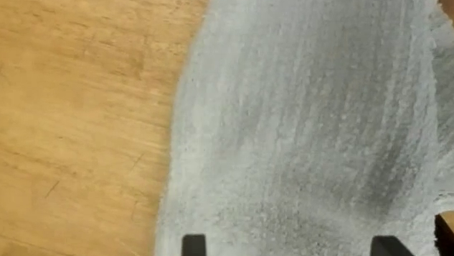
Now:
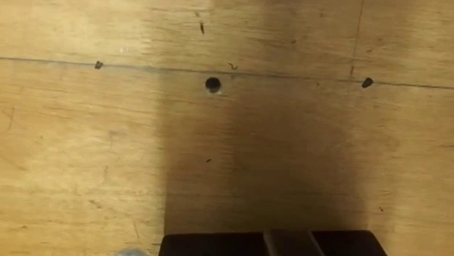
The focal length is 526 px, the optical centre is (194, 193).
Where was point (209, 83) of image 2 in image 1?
out of view
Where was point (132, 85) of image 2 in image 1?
out of view
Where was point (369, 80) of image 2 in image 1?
out of view
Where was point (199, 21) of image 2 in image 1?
out of view
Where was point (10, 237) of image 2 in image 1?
[72, 4]
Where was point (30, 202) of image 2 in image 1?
out of view
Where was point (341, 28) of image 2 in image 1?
out of view
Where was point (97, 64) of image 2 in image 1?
out of view
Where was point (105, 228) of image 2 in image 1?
[174, 14]
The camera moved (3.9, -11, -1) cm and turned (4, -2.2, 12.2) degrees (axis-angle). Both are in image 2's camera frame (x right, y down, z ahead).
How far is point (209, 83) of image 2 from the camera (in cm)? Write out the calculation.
Match in image 1: out of view, so can't triangulate
Depth by eye ≈ 31.4 cm
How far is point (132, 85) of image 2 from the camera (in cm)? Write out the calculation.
Match in image 1: out of view, so can't triangulate
Depth by eye ≈ 31.7 cm
